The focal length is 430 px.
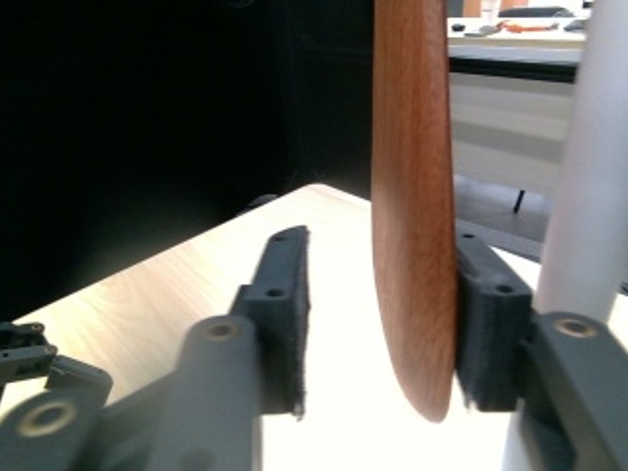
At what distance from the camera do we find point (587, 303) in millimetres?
110

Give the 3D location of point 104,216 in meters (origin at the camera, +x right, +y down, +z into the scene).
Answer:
(-0.441, -0.039, 0.921)

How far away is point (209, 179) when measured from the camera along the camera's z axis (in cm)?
107.8

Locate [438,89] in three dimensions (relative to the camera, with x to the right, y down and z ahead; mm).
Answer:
(21, -24, 70)

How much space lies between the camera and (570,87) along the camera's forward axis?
119.1 centimetres

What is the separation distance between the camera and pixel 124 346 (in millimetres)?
432

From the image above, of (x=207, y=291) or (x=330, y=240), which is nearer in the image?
(x=207, y=291)

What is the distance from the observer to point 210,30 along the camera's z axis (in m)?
0.986

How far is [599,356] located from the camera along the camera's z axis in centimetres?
6.1

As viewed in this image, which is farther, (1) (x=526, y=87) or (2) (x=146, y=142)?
(1) (x=526, y=87)

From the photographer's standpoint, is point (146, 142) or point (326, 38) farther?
point (326, 38)

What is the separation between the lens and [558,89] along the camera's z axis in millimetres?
1216

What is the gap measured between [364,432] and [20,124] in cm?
80.3

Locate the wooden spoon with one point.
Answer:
[413,197]

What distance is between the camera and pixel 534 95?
4.171ft

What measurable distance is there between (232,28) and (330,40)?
246 millimetres

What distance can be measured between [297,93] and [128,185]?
0.475 meters

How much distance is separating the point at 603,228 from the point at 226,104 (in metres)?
1.054
